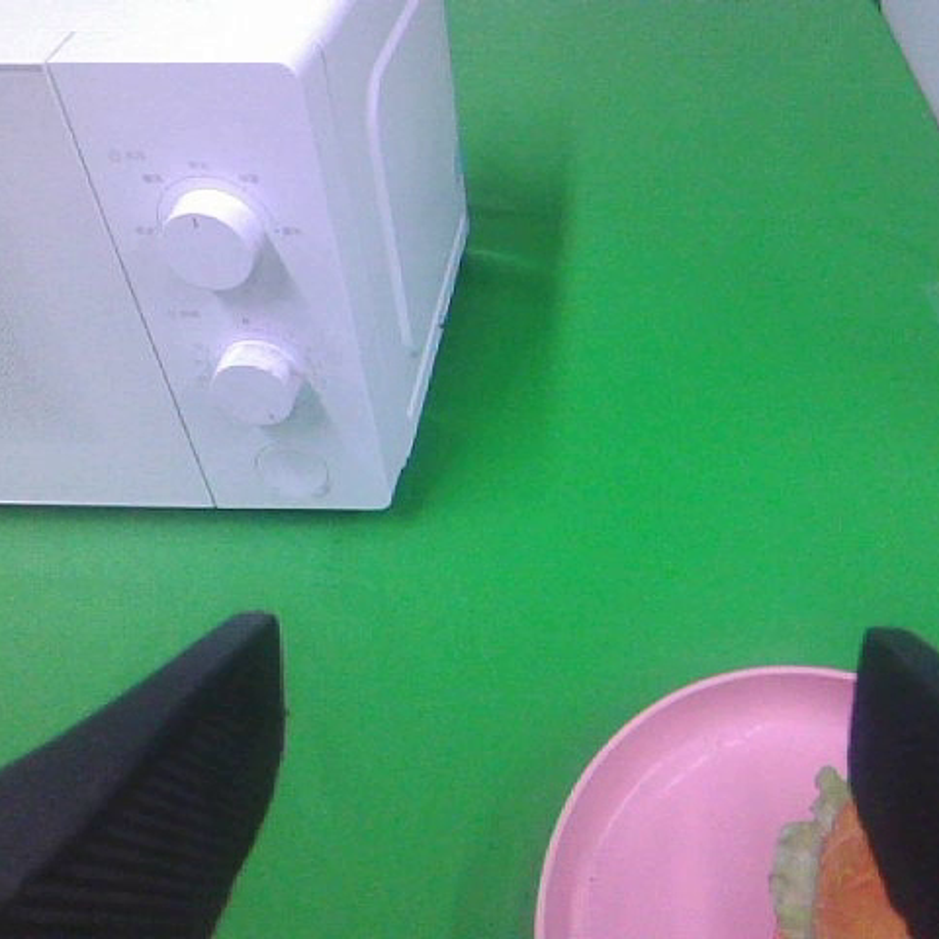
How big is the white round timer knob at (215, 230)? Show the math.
Actual span ≈ 4.0 cm
Edge pixels: (189, 283), (233, 195)
Span in pixels = √((233 − 189)² + (283 − 195)²) = 98 px
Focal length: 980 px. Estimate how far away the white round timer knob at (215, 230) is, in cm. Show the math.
Distance from the camera = focal length × actual span ÷ span in pixels = 980 × 4.0 ÷ 98 = 40.0 cm
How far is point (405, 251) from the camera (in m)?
0.519
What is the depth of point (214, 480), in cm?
49.6
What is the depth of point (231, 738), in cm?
10.0
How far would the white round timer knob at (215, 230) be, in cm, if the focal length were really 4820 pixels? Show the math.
Distance from the camera = focal length × actual span ÷ span in pixels = 4820 × 4.0 ÷ 98 = 196.7 cm
